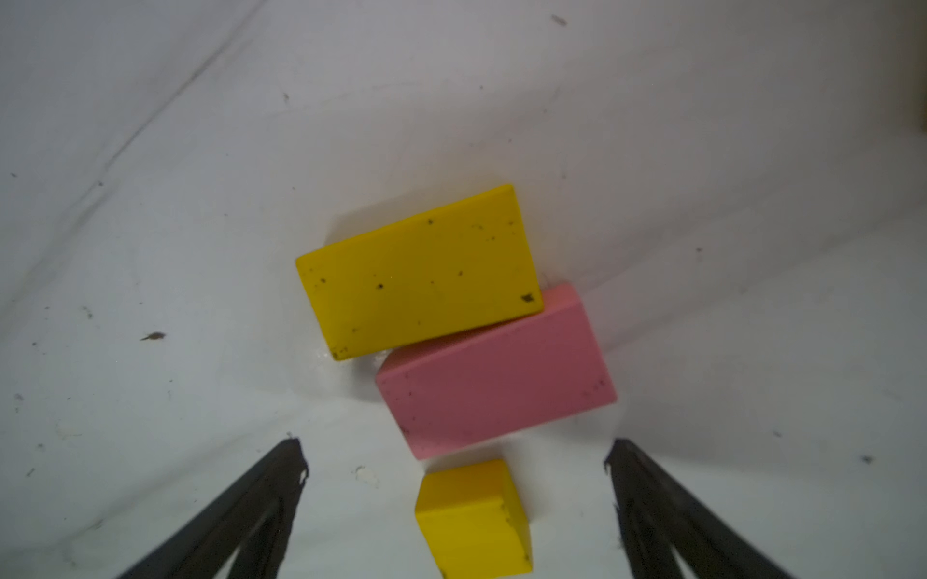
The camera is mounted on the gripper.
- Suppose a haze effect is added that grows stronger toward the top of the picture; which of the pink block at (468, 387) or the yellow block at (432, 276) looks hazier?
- The yellow block.
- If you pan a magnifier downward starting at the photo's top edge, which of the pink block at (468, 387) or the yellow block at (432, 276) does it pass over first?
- The yellow block.
